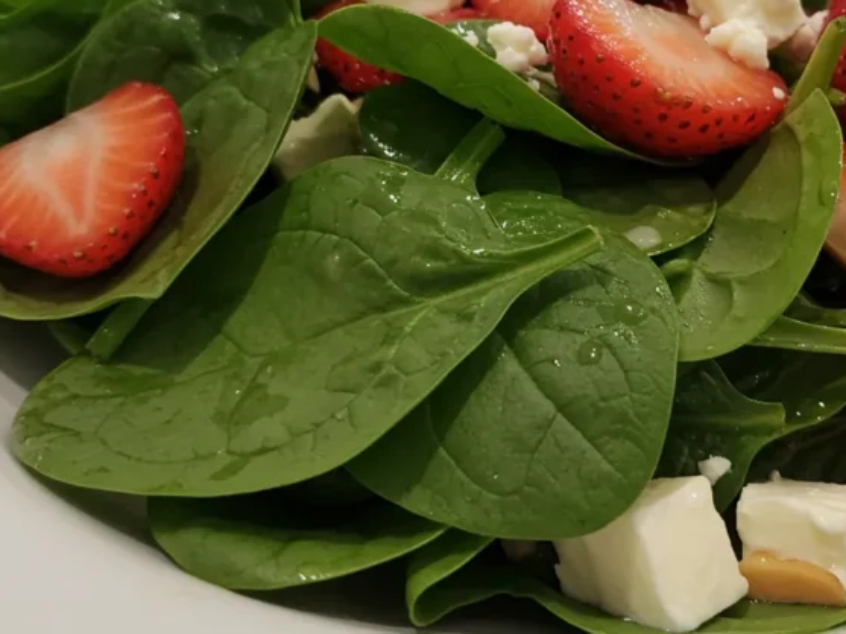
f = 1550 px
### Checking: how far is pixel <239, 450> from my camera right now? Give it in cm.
18.1 centimetres.

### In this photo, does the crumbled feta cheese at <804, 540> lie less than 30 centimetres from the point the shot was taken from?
Yes.

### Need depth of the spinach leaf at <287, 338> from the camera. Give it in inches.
7.5 inches.

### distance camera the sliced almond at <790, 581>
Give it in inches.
7.5 inches.

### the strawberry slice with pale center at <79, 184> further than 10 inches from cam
No.

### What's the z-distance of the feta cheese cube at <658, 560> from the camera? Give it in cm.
18.2 centimetres.

